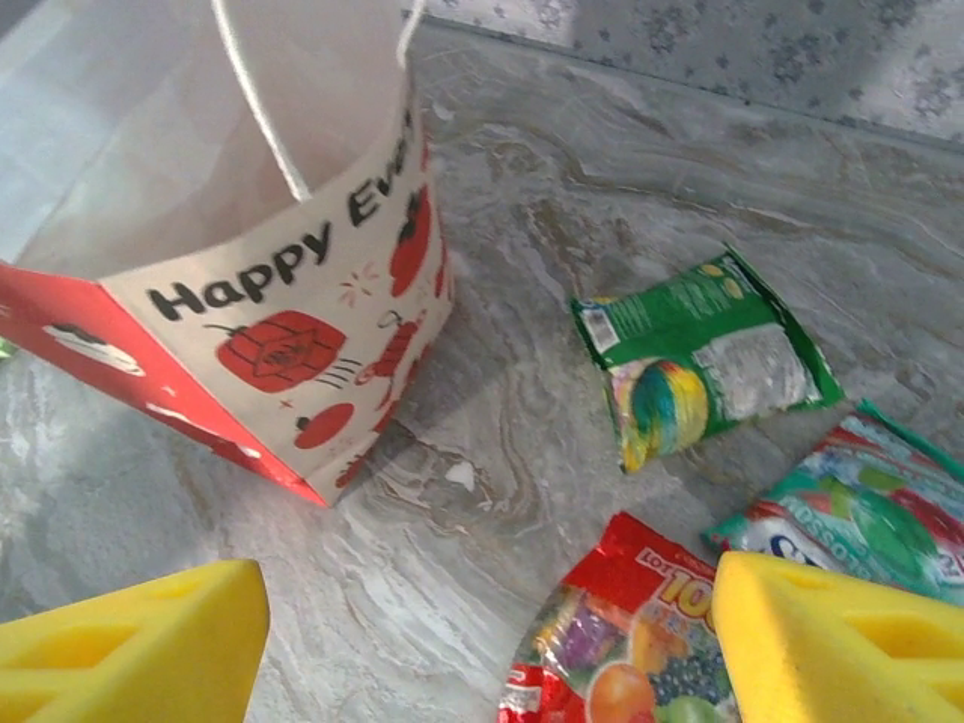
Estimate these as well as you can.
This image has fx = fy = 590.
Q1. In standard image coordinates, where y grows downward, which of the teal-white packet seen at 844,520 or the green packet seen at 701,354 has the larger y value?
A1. the teal-white packet

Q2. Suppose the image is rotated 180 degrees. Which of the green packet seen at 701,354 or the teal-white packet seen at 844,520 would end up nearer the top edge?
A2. the teal-white packet

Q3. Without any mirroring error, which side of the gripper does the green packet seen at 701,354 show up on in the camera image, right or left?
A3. right

